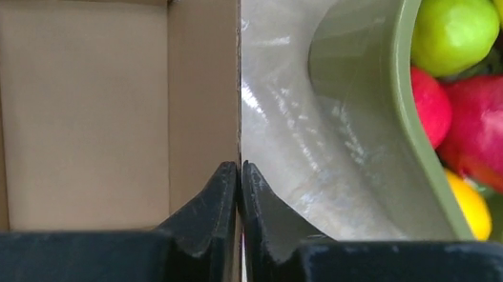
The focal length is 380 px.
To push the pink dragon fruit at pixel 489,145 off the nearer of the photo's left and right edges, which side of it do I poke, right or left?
left
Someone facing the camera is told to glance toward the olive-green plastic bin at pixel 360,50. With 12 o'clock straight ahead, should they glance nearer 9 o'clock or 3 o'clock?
9 o'clock
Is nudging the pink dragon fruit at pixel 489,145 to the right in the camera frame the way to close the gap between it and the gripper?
no
